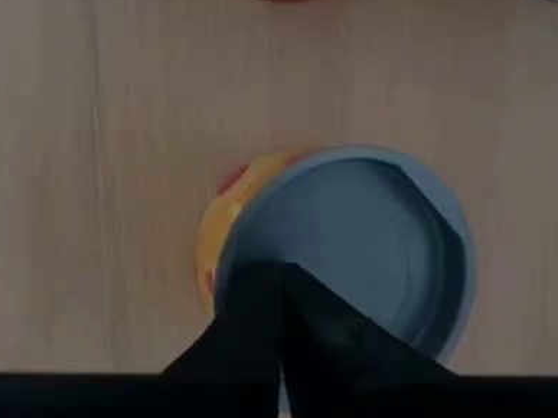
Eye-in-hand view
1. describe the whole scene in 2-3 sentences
The camera looks down at a wood-grain surface in low light. A round object with a blue-grey rimmed face and a yellow and red side sits near the middle, with dark gripper fingers reaching over it from the bottom edge. Bits of other things are just visible at the top edge.
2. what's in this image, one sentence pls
A dim wrist-camera view of a round blue-grey object with a raised rim and a yellow and red side, on a light wood-look surface, with dark gripper fingers in front of it.
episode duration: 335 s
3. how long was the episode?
The episode lasted 335 s.
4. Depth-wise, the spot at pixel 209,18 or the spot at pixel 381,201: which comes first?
It looks like the spot at pixel 381,201 is nearer.
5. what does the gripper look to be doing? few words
Probably grasping or releasing a round object
